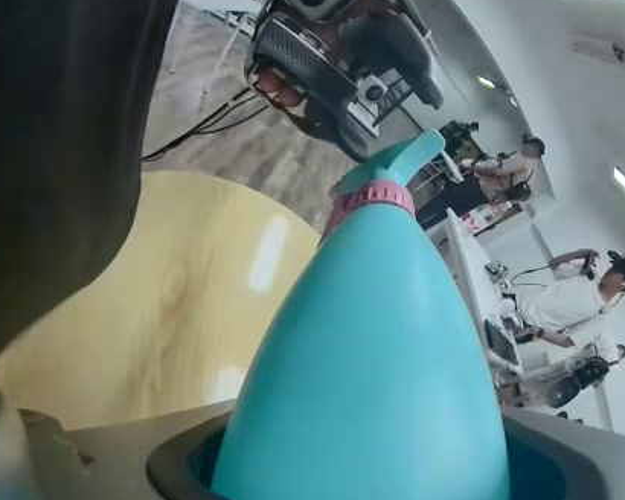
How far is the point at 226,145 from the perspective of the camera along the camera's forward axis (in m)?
2.049

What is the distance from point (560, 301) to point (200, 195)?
2368 mm

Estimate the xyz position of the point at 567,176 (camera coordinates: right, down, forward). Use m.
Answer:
(5.934, -2.123, 3.471)

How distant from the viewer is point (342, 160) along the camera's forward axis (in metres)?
3.143

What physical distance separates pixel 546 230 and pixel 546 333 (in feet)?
17.562

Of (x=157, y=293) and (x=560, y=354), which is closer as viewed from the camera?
(x=157, y=293)

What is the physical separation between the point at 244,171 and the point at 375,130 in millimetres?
3655

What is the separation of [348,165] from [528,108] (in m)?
3.985

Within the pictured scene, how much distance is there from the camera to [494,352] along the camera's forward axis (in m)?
0.834

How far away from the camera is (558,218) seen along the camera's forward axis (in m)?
4.008

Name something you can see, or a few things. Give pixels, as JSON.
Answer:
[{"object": "bottle", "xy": [363, 413]}]

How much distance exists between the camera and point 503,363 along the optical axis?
0.897 metres

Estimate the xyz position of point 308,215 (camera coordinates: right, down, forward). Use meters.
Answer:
(-0.039, -0.313, 2.152)

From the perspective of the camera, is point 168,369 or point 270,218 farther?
point 270,218

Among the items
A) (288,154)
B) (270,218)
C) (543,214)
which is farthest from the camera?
(543,214)

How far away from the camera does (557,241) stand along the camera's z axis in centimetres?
384.6

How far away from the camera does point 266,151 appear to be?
7.572 ft

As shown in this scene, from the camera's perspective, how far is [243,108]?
8.158 ft
